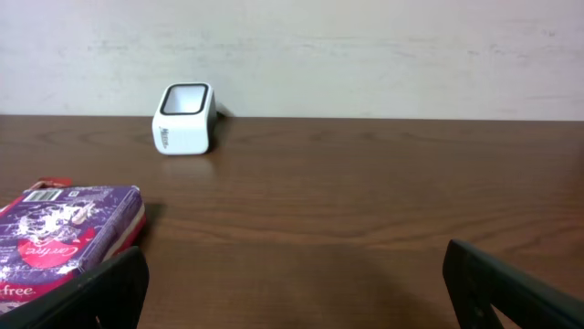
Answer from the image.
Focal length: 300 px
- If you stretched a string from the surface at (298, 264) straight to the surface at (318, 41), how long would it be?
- Approximately 16.0 in.
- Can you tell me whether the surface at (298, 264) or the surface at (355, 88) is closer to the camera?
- The surface at (298, 264).
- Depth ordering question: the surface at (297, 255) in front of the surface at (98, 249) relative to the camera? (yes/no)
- No.
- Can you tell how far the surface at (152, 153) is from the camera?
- Approximately 19.6 in.
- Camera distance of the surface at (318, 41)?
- Approximately 21.3 in.
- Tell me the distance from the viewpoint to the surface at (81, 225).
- Approximately 10.5 in.
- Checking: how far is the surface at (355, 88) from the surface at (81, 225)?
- Approximately 19.3 in.
